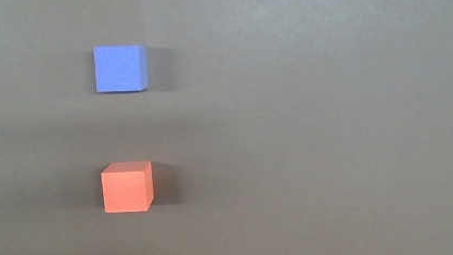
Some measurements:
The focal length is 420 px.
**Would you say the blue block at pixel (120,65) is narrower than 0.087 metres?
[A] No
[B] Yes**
[B]

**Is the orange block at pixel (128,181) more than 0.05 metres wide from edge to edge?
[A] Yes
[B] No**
[A]

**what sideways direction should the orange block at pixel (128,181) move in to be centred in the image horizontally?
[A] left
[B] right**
[B]

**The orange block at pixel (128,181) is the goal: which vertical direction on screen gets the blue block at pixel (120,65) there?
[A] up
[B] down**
[B]

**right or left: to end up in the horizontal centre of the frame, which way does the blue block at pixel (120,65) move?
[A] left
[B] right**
[B]

